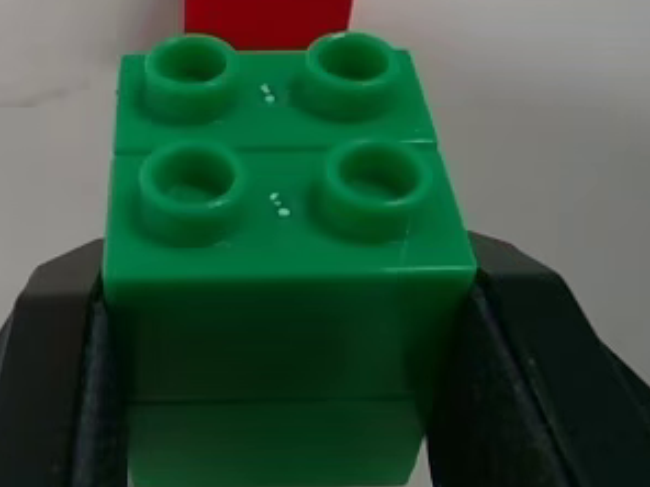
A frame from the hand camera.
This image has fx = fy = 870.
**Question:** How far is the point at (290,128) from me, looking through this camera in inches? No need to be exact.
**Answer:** approximately 4 in

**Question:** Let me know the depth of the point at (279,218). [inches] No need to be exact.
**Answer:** approximately 3 in

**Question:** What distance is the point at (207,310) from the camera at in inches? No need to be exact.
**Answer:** approximately 3 in

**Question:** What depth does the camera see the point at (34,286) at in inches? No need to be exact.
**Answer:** approximately 3 in

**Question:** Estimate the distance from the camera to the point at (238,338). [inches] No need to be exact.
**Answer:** approximately 3 in

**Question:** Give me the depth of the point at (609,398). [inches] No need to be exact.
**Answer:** approximately 3 in

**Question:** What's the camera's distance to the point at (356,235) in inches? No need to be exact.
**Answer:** approximately 3 in

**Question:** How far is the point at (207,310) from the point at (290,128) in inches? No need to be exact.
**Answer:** approximately 1 in

